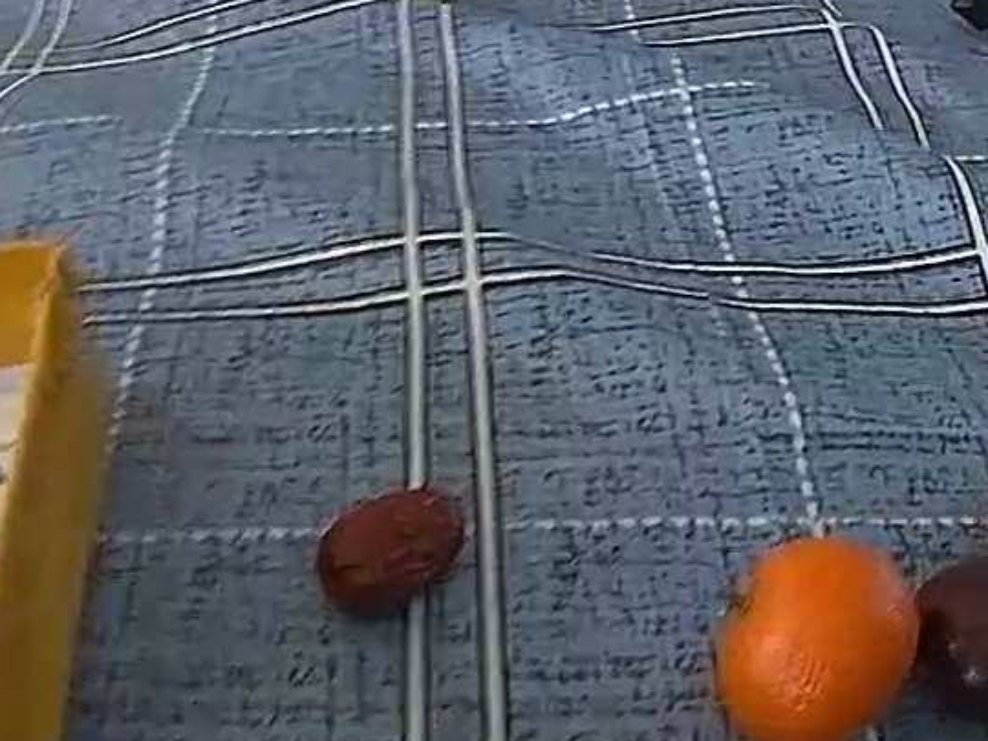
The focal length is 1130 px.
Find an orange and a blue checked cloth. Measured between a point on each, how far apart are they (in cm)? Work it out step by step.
Orange: pixel (824, 624), depth ~ 17.9 cm
Blue checked cloth: pixel (681, 244), depth ~ 29.1 cm
Offset in the image plane ~ 9.2 cm
Depth offset = 29.1 - 17.9 = 11.2 cm
Straight-line distance = sqrt(offset in the image plane**2 + depth offset**2) = sqrt(9.2**2 + 11.2**2) = 14.5 cm
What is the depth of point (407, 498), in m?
0.213
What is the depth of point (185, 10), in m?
0.362
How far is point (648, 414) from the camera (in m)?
0.248
